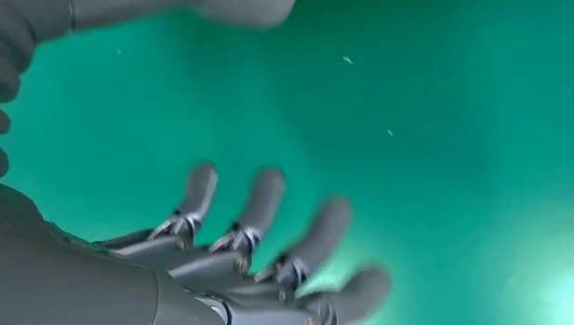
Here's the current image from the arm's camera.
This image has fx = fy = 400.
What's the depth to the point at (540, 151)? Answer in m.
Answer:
Somewhere near 0.201 m.
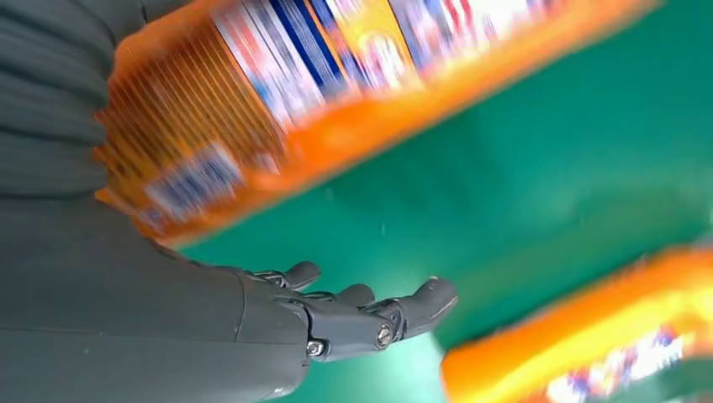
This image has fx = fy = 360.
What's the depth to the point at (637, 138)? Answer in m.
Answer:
Somewhere near 0.213 m.
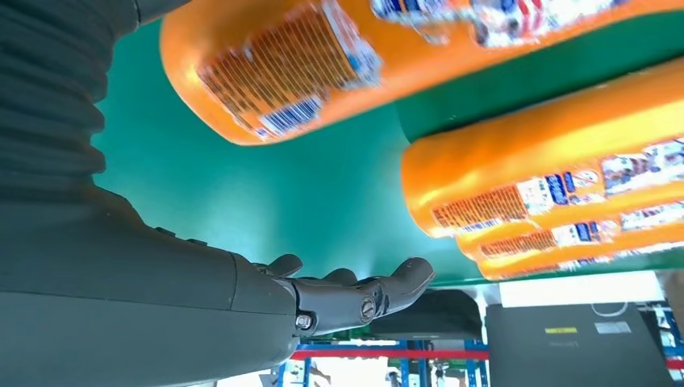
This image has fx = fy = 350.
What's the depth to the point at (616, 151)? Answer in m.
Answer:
Somewhere near 0.201 m.
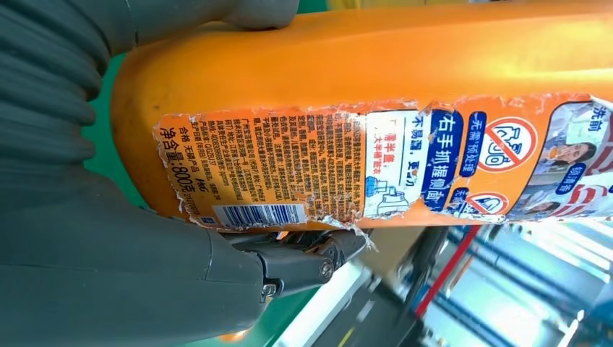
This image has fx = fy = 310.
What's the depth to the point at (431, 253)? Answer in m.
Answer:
Somewhere near 0.732 m.
